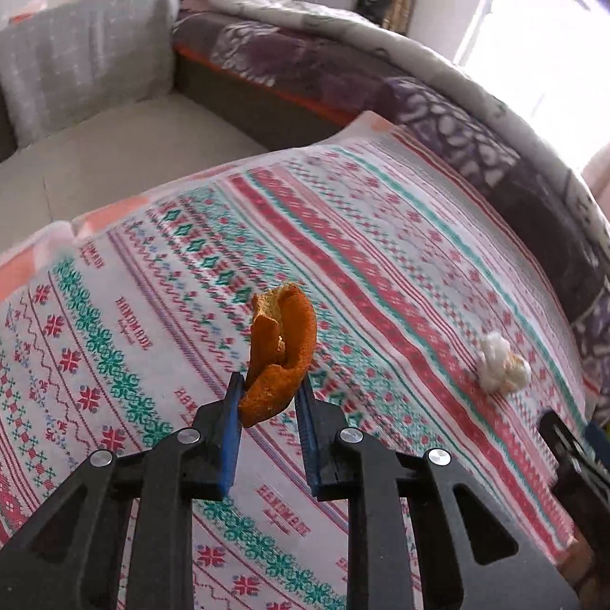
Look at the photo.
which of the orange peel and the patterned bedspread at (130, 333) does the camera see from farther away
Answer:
the patterned bedspread
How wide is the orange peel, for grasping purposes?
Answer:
0.022 m
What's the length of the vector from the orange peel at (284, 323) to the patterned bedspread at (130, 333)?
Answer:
0.103 m
